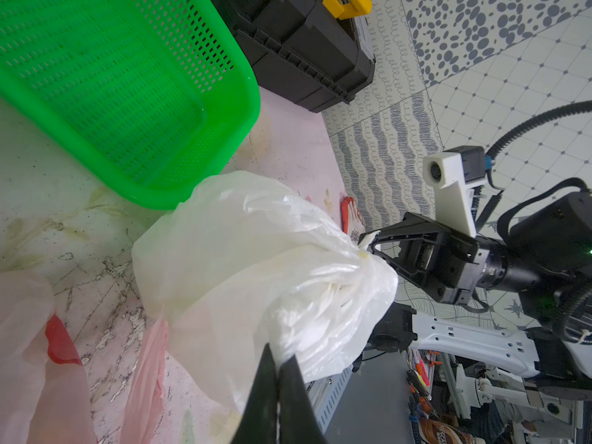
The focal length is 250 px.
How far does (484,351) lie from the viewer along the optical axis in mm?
471

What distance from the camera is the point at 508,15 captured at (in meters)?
0.54

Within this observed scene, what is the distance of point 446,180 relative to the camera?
0.26 metres

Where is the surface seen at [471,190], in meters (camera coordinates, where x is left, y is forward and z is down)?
(-0.181, 0.273, -0.031)

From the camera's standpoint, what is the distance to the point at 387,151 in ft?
2.47

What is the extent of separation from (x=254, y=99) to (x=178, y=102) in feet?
0.38

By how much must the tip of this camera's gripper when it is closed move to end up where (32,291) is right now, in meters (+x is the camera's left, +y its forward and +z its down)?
(0.187, 0.074, -0.001)

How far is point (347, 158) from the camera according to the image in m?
0.82

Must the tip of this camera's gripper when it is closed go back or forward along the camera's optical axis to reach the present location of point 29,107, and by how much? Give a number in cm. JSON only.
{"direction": "forward", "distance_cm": 6.1}

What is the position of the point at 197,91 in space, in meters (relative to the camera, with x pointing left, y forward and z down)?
(0.156, 0.379, -0.194)

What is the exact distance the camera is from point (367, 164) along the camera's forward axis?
0.79 m

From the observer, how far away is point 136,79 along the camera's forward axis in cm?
31.3

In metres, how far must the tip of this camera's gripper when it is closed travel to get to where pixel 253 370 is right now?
0.02

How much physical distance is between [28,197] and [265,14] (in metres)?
0.36

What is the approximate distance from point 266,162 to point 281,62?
0.17 m

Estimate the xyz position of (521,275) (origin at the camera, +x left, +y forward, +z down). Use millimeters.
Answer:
(-246, 294, 55)

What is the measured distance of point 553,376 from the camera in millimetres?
442

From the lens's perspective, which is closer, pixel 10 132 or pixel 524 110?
pixel 10 132

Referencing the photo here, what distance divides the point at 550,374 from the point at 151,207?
0.64 meters

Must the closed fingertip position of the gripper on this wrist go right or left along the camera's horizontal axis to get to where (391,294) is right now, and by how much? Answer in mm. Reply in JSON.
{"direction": "right", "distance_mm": 56}

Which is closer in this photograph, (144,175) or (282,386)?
(282,386)

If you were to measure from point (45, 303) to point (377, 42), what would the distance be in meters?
0.83

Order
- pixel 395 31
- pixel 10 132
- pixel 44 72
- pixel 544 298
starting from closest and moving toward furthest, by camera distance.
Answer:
1. pixel 10 132
2. pixel 44 72
3. pixel 544 298
4. pixel 395 31

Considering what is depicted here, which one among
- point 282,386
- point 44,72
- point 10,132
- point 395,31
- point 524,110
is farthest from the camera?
point 395,31

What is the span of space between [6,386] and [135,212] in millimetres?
207

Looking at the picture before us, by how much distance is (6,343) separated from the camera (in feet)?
0.41
